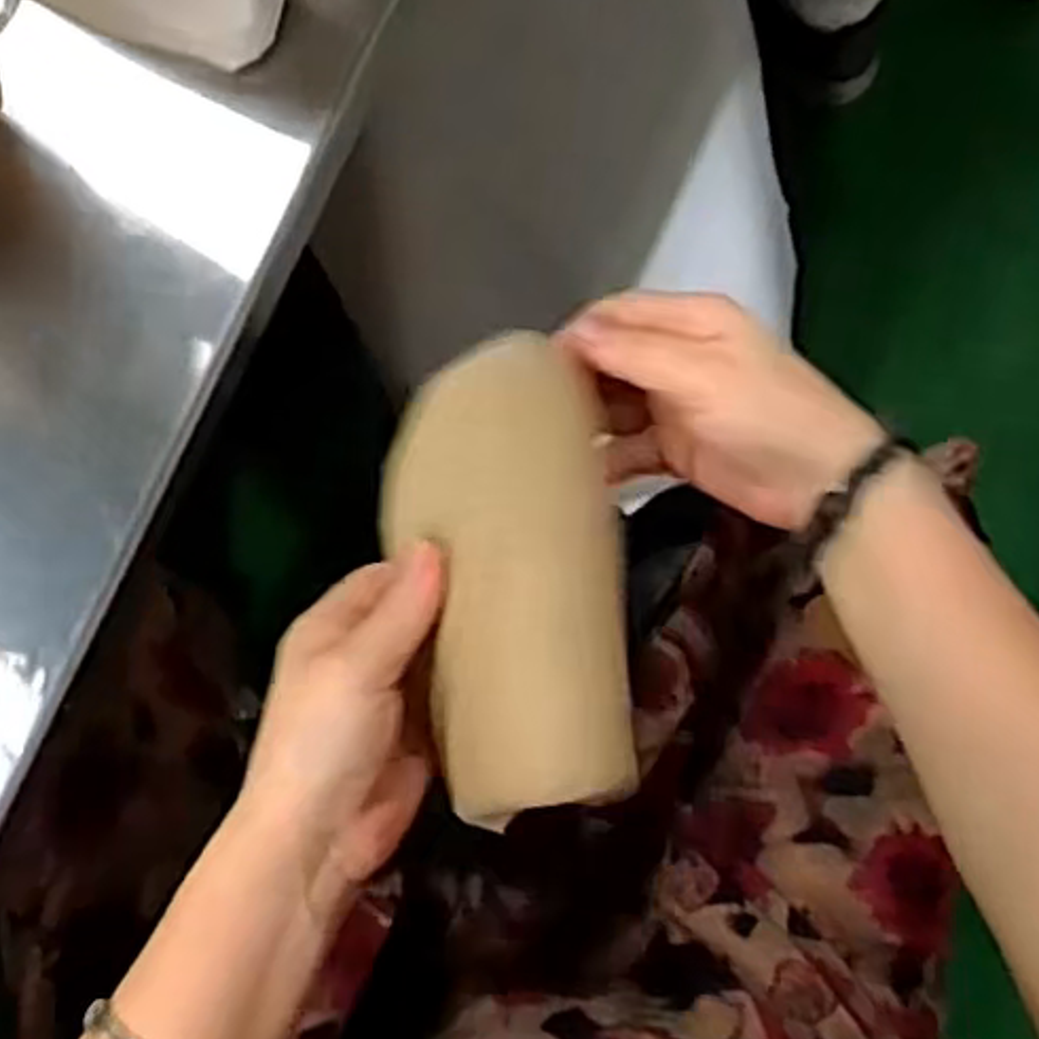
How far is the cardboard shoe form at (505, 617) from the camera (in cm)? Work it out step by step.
Edge pixels: (470, 347), (547, 808)
Real size ≈ 17.0 cm
Apparent size = √((547 − 470)² + (808 − 347)²) = 467 px
Focal length ≈ 1290 px
Depth = focal length × real size ÷ apparent size = 1290 × 17.0 ÷ 467 = 47.0 cm
